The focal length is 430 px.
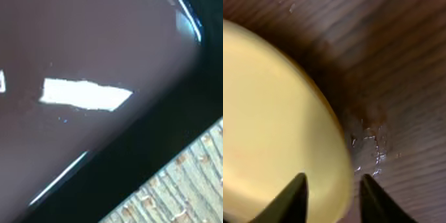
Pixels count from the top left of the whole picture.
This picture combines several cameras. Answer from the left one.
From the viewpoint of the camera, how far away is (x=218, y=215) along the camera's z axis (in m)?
0.252

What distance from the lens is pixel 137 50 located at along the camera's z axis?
0.202 meters

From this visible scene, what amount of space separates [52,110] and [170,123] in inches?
2.10

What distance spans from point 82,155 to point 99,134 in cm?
1.3

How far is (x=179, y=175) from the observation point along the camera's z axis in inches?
9.21

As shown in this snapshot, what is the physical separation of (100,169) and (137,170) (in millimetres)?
21

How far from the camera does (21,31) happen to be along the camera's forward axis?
7.13 inches

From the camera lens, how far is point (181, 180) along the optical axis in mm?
235

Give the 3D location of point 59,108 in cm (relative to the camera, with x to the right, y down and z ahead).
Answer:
(-2.4, -0.1, 19.5)

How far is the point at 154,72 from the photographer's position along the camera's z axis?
0.207 meters

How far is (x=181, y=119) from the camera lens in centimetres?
19.4

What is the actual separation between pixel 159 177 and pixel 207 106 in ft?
0.184

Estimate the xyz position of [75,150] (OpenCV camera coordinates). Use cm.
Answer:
(-1.8, 1.9, 20.3)

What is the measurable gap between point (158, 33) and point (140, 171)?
0.065 meters

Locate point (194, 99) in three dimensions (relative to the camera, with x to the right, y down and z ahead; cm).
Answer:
(3.7, -0.5, 19.9)

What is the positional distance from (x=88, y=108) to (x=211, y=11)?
0.069m

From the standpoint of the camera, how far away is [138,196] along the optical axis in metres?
0.228

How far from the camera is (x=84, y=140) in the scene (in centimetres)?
20.4
